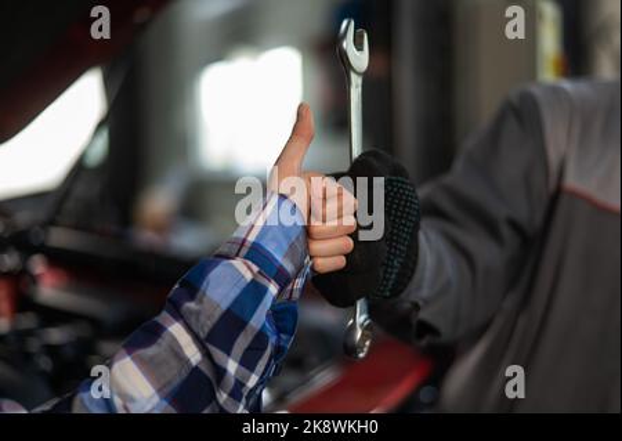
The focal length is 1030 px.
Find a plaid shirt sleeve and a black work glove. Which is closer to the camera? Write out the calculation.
Plaid shirt sleeve: at (214, 326), depth: about 68.6 cm
Black work glove: at (384, 252), depth: about 78.5 cm
Comparison: 68.6 < 78.5
Answer: plaid shirt sleeve
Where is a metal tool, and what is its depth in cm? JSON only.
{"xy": [354, 79], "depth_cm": 74.3}
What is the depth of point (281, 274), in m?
0.706
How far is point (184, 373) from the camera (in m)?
0.689
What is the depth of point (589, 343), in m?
1.054
